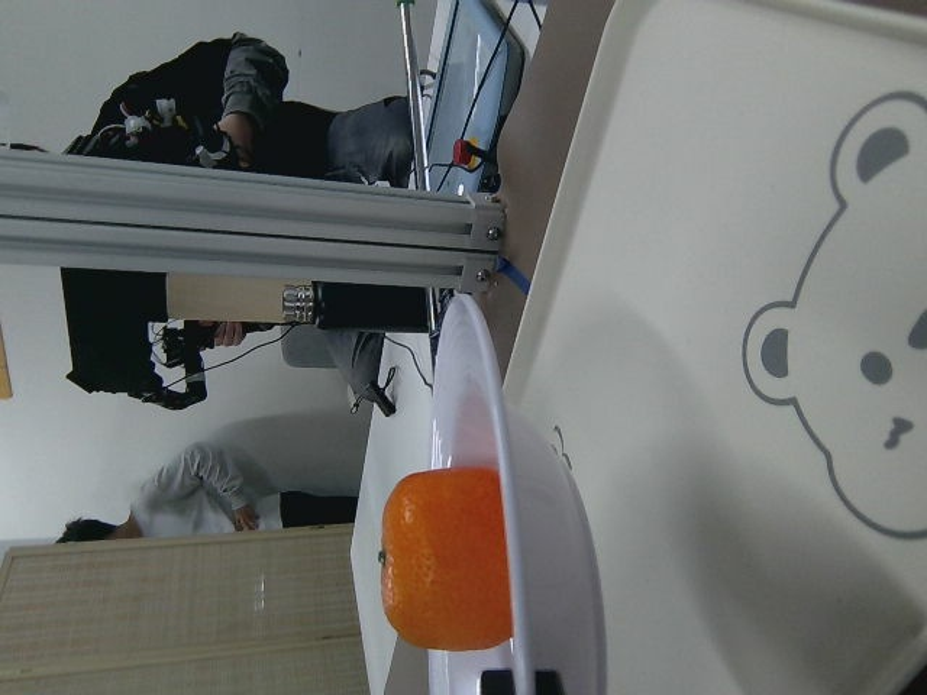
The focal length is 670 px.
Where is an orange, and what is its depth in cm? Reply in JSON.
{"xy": [442, 556], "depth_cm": 19.8}
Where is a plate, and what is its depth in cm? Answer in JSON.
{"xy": [558, 618], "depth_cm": 15.4}
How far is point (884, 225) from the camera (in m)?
0.194
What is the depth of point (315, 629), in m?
2.058
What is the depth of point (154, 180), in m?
0.400
